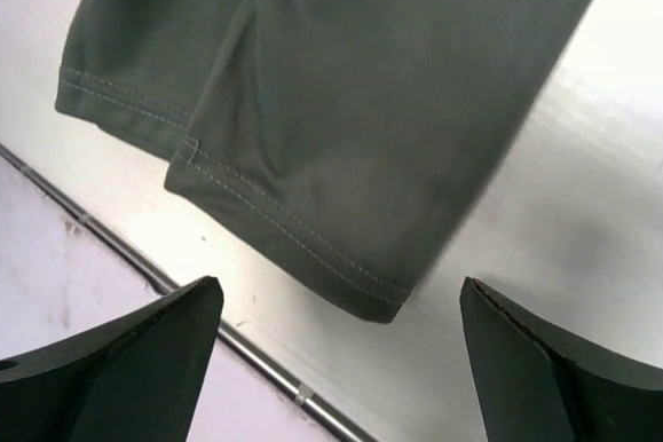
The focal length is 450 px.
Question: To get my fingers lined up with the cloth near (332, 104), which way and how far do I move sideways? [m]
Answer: Left 0.004 meters.

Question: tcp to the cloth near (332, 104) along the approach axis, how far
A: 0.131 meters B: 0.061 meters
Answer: B

